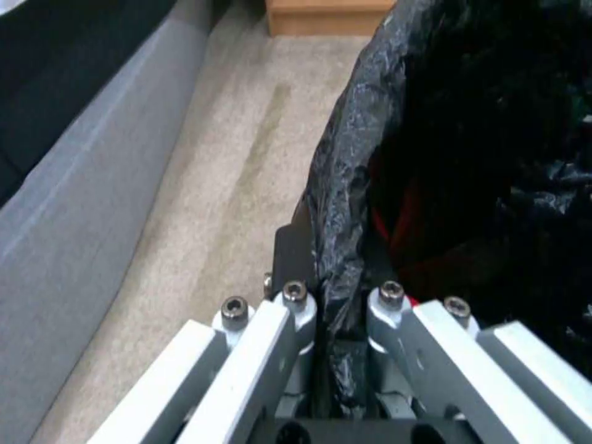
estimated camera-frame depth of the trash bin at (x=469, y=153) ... 17.6 cm
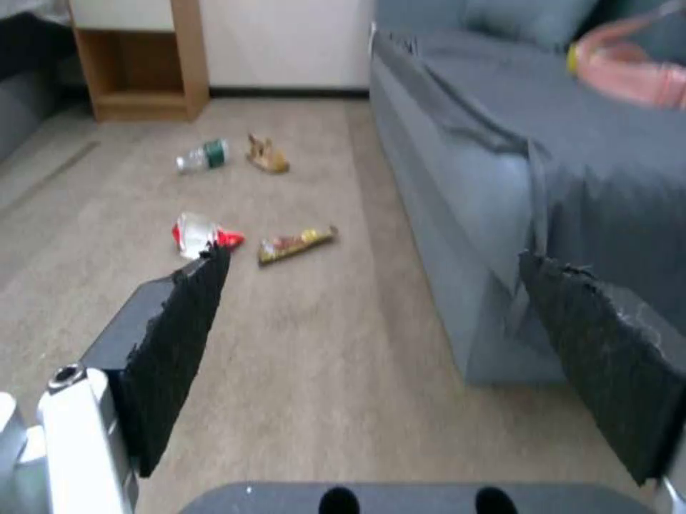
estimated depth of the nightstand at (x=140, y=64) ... 164.1 cm
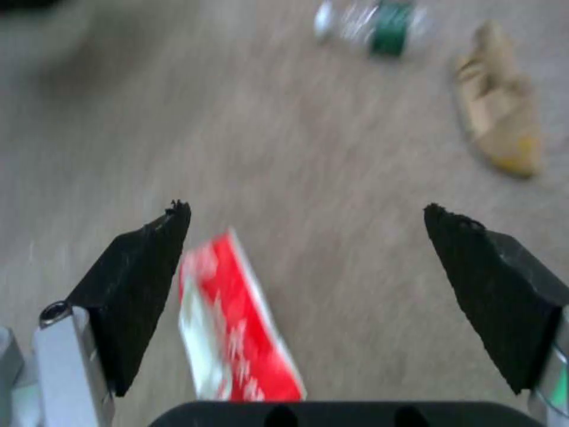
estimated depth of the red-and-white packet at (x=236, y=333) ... 29.5 cm
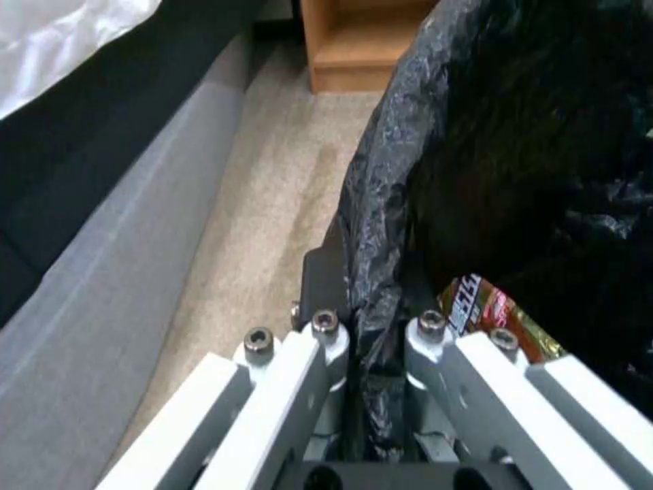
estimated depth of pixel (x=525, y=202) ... 18.8 cm
